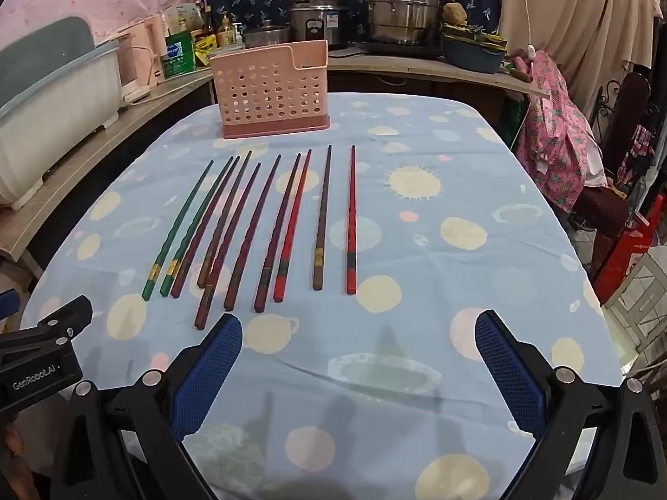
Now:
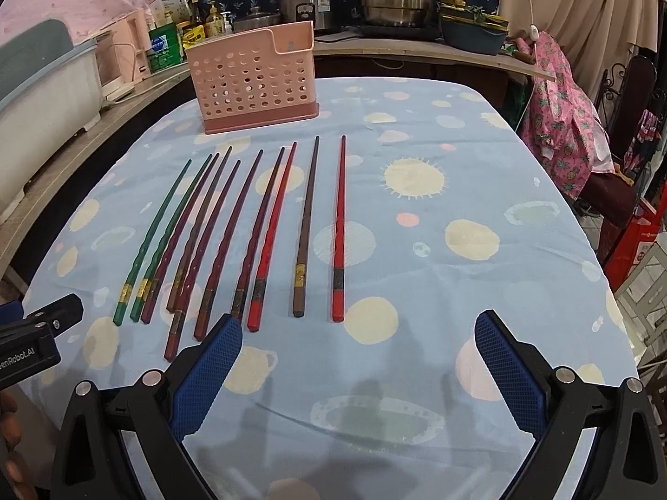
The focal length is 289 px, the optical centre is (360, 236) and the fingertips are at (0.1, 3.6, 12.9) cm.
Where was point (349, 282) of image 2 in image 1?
[360, 263]
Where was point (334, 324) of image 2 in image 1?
[348, 296]
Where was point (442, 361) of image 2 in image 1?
[438, 328]
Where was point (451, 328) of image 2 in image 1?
[445, 302]
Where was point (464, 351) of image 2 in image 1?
[456, 321]
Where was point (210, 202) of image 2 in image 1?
[234, 198]
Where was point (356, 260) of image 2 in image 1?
[366, 246]
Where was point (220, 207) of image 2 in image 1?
[244, 202]
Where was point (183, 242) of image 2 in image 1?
[210, 229]
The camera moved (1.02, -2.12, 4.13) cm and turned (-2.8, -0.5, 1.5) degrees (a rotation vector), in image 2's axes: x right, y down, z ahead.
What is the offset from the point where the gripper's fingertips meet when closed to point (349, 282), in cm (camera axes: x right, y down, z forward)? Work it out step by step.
Same point in image 1: (360, 263)
Lens distortion: small
Corrected for the turn = (360, 263) rotated by (2.8, 0.5, -1.5) degrees = (363, 249)
Shift in y = 249 - 282 = -33 px
Pixels from centre = 249 - 236 = 13 px
Depth = (focal length * move down - pixels from centre * move ahead) / shift = (289 * (-2.12) - 13 * 4.13) / (-33) = (-612.68 - 53.69) / (-33) = -666.37 / (-33) = 20.2 cm
Right of the camera = (x - centre x) * depth / focal length = (349 - 360) * 20.2 / 289 = -0.8 cm
Down from the camera = (y - centre y) * depth / focal length = (282 - 236) * 20.2 / 289 = 3.2 cm
Offset = (right, down, depth) - fingertips = (-0.8, 3.2, 20.2) - (0.1, 3.6, 12.9) = (-0.9, -0.4, 7.3) cm
Between the fingers? no
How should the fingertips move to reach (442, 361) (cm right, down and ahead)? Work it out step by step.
Same point in image 1: (438, 328)
Lens distortion: too large to triangulate
Estimated depth ≈ 15.9 cm
Right of the camera ≈ 5.0 cm
Down from the camera ≈ 7.6 cm
Offset = (right, down, depth) - fingertips = (5.0, 7.6, 15.9) - (0.1, 3.6, 12.9) = (4.9, 4.0, 3.0) cm
Between the fingers? no
